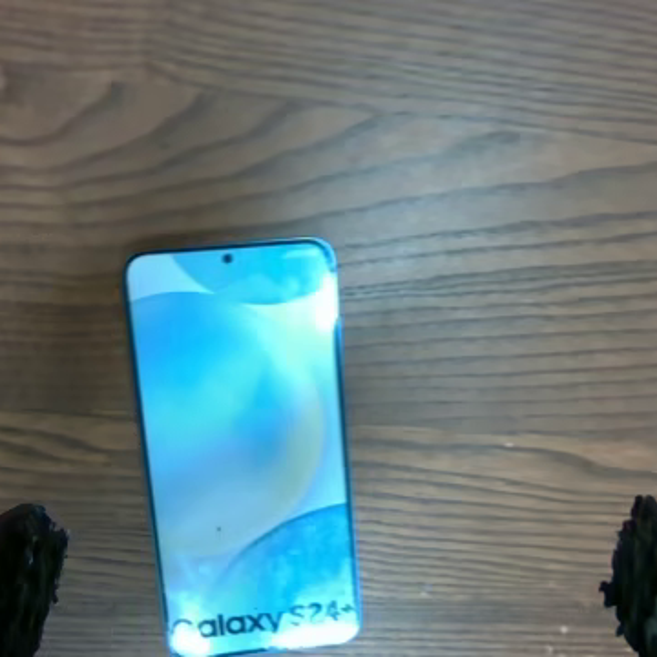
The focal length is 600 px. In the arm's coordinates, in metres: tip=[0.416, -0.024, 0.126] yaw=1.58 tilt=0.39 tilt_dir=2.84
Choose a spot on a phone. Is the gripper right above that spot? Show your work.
Phone: pixel (229, 303)
Where the gripper would land: (300, 390)
Offset right in the image: about -0.027 m
Offset up in the image: about 0.032 m
Image right, in the arm's axes = (cos(yaw), sin(yaw)) = (cos(1.58), sin(1.58)) = (-0.009, 1.000)
Image up, in the arm's axes = (-sin(yaw), cos(yaw)) = (-1.000, -0.009)
Move = offset right * image right + offset up * image up = -0.027 * (-0.009, 1.000) + 0.032 * (-1.000, -0.009) = (-0.032, -0.027) m
New position = tip + move = (0.416, -0.024) + (-0.032, -0.027) = (0.384, -0.051) m
Distance to move = sqrt((-0.032)^2 + (-0.027)^2) = 0.042 m
Lined up (within 0.02 m)? 0.042 >= 0.02, so no
